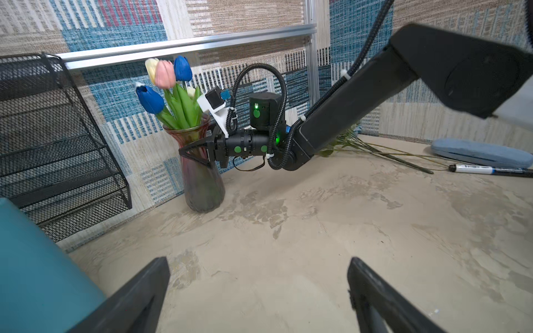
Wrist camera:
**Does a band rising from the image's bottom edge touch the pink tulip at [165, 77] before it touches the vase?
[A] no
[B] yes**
A

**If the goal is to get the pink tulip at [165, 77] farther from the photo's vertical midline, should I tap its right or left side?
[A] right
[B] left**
A

